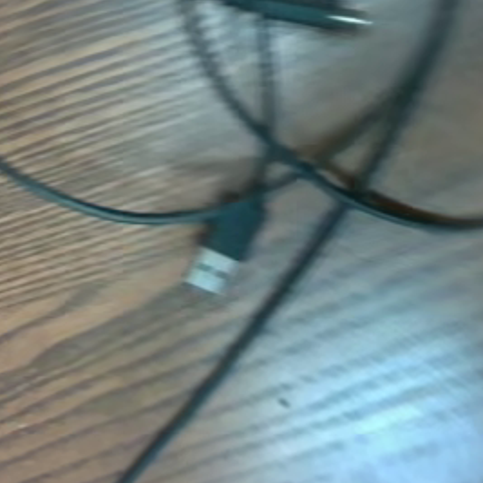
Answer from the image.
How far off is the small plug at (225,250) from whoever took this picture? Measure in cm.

~17.9 cm

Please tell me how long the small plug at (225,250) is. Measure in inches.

~1.2 in

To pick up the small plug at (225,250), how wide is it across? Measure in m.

~0.014 m

